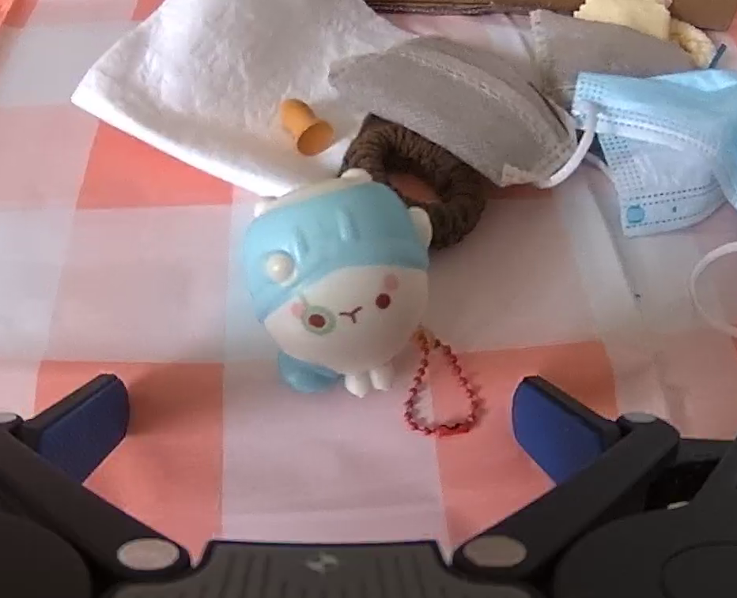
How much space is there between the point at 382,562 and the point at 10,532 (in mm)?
43

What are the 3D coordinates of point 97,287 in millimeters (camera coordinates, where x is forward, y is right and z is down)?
(165, -81, -2)

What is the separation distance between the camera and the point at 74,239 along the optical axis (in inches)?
6.79

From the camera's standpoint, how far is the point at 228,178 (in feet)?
0.59

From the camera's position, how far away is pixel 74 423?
4.14 inches

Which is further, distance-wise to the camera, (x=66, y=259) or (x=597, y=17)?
(x=597, y=17)

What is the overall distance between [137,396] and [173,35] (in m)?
0.13

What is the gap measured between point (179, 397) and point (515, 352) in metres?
0.09

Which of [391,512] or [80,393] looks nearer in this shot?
[80,393]

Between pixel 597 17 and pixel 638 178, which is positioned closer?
pixel 638 178

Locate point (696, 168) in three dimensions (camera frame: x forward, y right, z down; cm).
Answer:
(17.9, 11.5, -4.2)

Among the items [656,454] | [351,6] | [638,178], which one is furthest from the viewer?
[351,6]

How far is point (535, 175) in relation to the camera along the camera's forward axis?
0.572ft

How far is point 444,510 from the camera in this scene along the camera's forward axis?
142mm

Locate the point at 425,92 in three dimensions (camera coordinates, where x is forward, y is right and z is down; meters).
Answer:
(0.188, 0.019, -0.068)

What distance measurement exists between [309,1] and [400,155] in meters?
0.08

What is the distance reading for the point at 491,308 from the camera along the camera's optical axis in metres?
0.17

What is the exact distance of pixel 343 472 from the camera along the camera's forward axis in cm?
14.5

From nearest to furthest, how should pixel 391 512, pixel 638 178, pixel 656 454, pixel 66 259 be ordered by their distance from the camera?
pixel 656 454
pixel 391 512
pixel 66 259
pixel 638 178

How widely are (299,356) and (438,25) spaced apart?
178mm

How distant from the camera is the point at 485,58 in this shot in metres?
0.20

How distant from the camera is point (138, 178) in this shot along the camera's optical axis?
0.19 metres

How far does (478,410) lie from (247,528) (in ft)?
0.22
